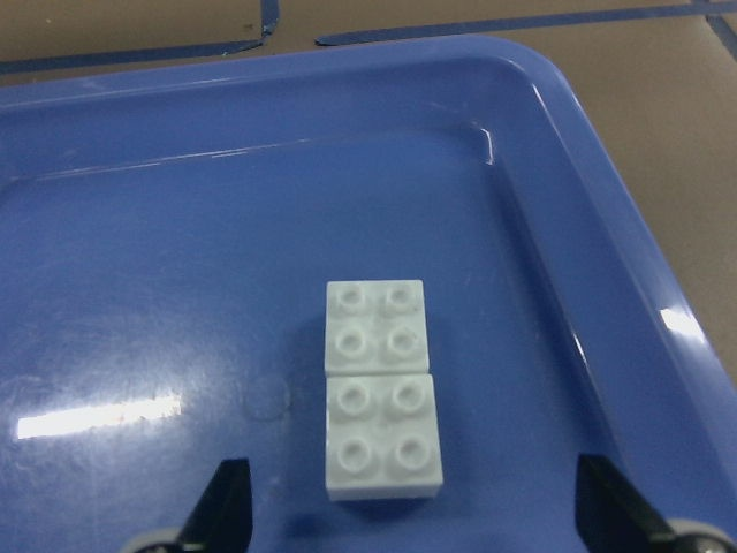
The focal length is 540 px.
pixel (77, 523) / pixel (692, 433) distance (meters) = 0.177
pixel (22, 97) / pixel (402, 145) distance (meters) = 0.156
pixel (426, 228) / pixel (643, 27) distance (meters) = 0.185
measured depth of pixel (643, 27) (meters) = 0.288
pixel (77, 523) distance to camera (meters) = 0.158
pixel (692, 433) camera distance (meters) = 0.144
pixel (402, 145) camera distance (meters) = 0.239
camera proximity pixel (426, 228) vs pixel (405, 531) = pixel (405, 531)
